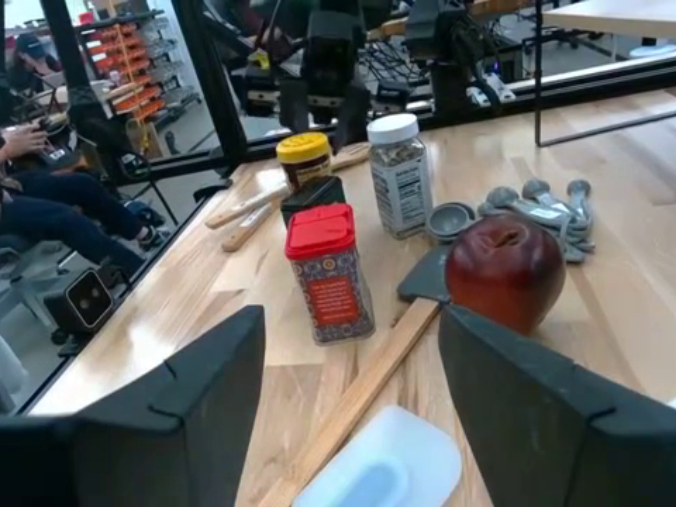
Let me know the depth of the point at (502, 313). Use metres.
approximately 0.266m
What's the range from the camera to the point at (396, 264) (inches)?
approximately 16.0in
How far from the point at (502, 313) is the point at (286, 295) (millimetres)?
approximately 196mm
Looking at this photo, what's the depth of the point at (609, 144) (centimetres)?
approximately 52.2cm
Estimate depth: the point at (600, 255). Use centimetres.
approximately 35.2cm
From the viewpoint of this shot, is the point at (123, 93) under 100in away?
no
